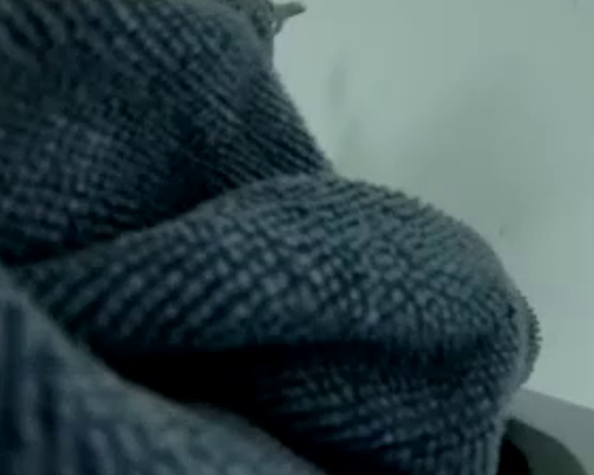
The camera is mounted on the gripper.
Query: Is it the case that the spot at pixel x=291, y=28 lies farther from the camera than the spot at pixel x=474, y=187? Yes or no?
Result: Yes
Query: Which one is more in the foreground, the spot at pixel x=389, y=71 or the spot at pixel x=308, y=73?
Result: The spot at pixel x=389, y=71, by the look of it.
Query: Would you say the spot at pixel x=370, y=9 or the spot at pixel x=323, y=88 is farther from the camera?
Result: The spot at pixel x=323, y=88 is farther.
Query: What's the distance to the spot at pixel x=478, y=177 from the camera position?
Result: It's roughly 4 inches from the lens.
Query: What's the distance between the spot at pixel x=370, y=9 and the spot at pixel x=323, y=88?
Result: Somewhere around 2 inches.
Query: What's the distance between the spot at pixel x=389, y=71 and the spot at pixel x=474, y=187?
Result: They're about 2 inches apart.
